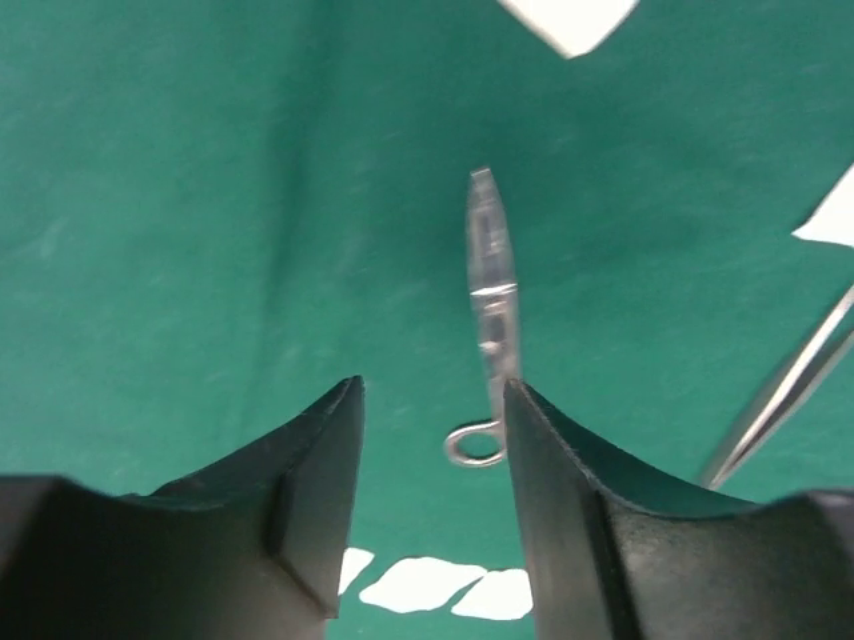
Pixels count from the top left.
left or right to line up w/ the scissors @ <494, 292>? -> right
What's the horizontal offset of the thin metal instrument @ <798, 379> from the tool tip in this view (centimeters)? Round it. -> 13 cm right
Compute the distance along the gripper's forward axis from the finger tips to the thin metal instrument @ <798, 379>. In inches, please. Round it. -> 1 in
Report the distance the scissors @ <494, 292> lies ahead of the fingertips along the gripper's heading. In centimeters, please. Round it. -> 3 cm
